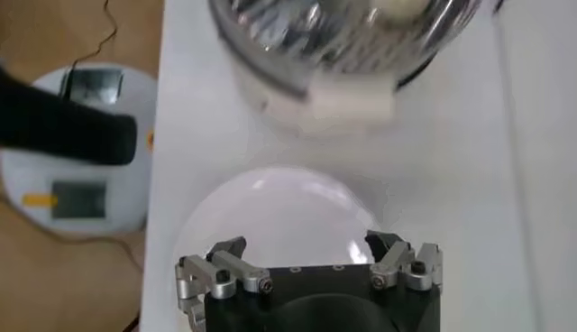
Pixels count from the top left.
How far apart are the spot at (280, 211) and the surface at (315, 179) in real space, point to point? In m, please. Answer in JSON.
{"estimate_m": 0.074}
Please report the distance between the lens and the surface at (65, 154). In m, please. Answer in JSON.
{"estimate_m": 0.809}
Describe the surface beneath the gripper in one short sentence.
It is a plain white tabletop.
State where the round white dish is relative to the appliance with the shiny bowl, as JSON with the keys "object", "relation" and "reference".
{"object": "round white dish", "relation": "next to", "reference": "appliance with the shiny bowl"}
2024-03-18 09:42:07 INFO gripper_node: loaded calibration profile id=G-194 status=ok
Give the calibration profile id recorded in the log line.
G-194
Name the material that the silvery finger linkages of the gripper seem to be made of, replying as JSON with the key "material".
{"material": "metal"}
